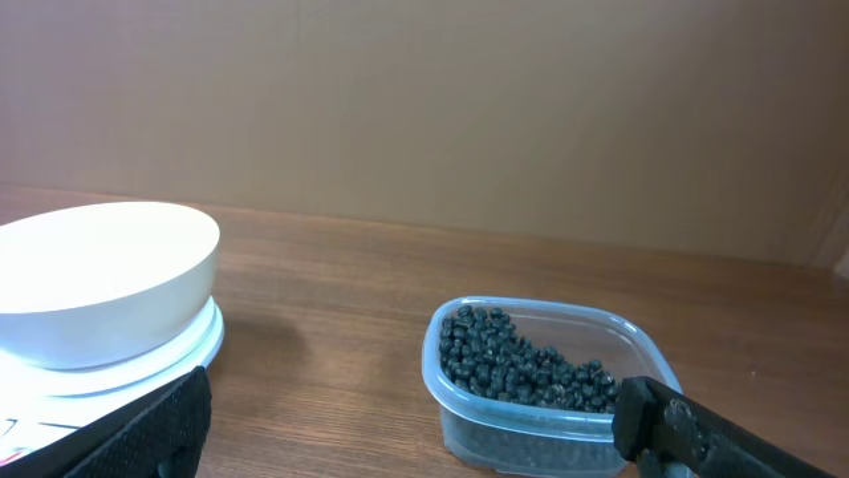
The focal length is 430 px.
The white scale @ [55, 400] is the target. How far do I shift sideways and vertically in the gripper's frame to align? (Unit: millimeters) Go 241 mm left and 142 mm down.
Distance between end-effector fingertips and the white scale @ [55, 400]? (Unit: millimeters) 312 mm, roughly.
